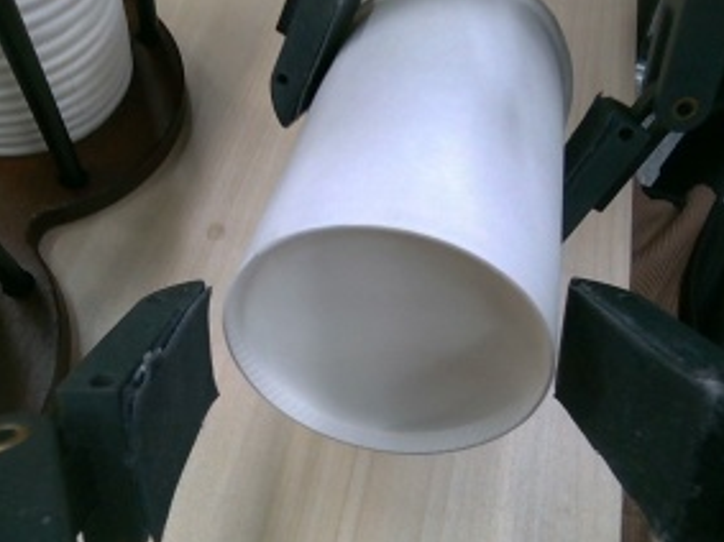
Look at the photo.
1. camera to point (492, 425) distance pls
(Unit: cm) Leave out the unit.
9.7
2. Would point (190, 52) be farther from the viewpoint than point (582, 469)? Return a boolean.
true
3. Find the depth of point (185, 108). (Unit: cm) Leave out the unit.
19.8
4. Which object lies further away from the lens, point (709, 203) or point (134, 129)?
point (709, 203)
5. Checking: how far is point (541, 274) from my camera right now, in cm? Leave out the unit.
8.5
